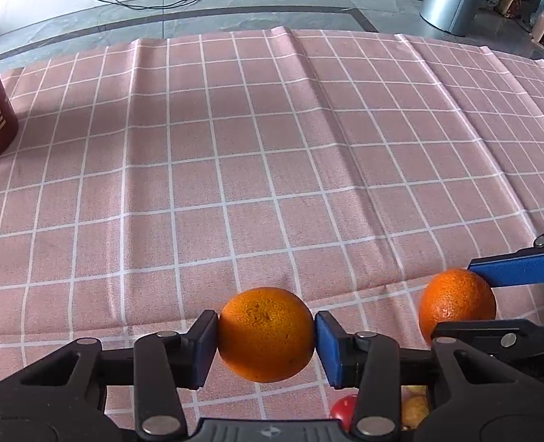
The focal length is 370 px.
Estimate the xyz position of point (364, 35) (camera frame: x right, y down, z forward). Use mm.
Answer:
(122, -247, 430)

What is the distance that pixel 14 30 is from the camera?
1.140 metres

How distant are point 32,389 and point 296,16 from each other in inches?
56.59

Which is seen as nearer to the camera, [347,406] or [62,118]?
[347,406]

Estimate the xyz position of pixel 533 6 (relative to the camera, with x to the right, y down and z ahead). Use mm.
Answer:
(1881, -1564, 1775)

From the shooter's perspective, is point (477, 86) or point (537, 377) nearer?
point (537, 377)

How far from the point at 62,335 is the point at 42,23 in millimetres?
1576

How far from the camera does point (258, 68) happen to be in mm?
366

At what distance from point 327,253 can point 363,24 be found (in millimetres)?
1325

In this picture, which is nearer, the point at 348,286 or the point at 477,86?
the point at 348,286

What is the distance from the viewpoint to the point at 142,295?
0.226m

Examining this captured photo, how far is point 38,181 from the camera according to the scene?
0.268 meters

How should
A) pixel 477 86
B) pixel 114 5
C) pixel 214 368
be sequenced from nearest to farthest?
pixel 214 368 → pixel 477 86 → pixel 114 5

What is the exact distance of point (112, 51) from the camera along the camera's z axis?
371 mm

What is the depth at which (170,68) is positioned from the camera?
35.6 cm

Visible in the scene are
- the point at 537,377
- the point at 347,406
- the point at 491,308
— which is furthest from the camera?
the point at 347,406

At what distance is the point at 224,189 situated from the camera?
0.278 metres

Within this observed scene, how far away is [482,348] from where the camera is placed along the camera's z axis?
12.6cm

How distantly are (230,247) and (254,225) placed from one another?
25 mm

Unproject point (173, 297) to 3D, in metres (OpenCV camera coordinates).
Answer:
(-0.064, 0.049, 0.228)

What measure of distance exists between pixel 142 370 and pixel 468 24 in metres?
1.797

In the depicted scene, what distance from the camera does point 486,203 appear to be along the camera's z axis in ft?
0.978

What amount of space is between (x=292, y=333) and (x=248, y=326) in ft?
0.057
